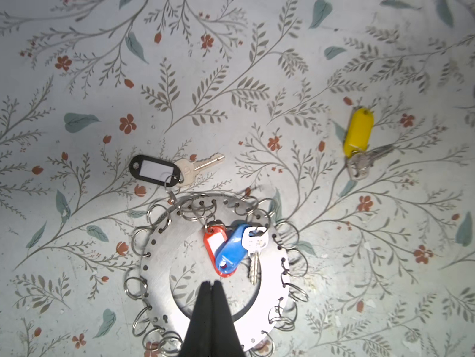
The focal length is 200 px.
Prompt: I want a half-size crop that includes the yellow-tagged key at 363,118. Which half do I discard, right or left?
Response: Left

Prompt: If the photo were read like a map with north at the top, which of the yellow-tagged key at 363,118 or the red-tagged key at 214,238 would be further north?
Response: The yellow-tagged key

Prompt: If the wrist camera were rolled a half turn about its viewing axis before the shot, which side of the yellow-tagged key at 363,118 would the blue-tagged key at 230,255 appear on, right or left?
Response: Right

